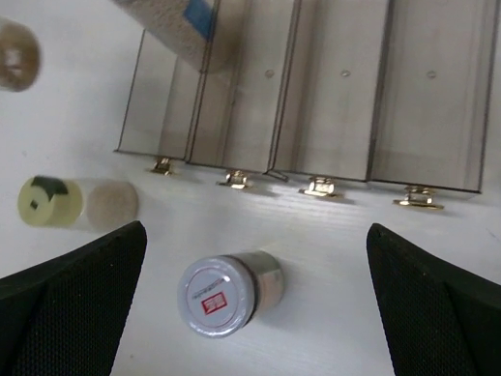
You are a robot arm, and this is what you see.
the squat white-lidded jar at (225, 291) ahead of fingertips along the approach axis (centimetres) = 4.0
L/R offset from the jaws to the squat white-lidded jar at (225, 291) (centimetres; positive means right) = -2.7
